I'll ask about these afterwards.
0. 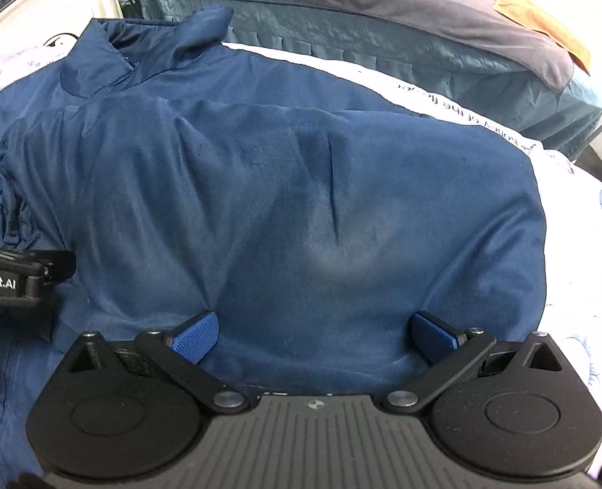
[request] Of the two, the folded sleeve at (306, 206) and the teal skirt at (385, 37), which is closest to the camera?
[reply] the folded sleeve
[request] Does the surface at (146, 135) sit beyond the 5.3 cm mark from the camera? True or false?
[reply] true
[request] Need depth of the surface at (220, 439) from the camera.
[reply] 4.5 cm
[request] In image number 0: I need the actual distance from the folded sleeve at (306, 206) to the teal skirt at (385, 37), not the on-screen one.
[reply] 57.1 cm
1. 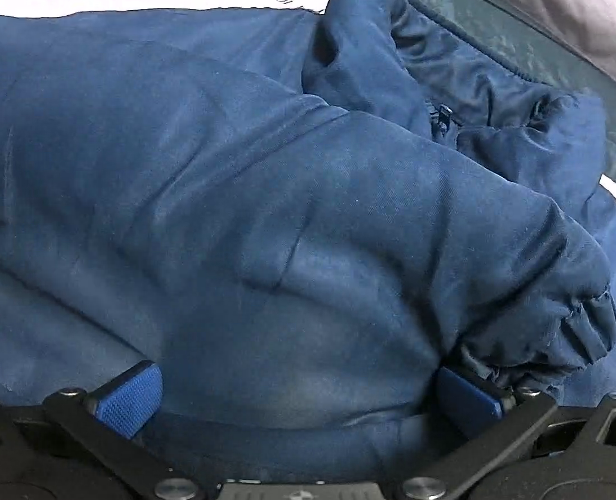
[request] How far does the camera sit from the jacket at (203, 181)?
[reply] 11.1 cm
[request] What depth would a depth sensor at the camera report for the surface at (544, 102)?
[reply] 20.0 cm
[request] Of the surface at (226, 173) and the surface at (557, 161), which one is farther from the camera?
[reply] the surface at (557, 161)
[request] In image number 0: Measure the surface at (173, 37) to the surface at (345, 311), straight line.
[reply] 22.8 cm
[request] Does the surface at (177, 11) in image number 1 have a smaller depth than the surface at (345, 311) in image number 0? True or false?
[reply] false
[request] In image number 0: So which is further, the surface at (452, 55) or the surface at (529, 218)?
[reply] the surface at (452, 55)
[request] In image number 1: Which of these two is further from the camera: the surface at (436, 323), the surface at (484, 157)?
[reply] the surface at (484, 157)
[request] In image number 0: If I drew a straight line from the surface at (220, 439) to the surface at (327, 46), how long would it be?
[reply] 72.6 cm
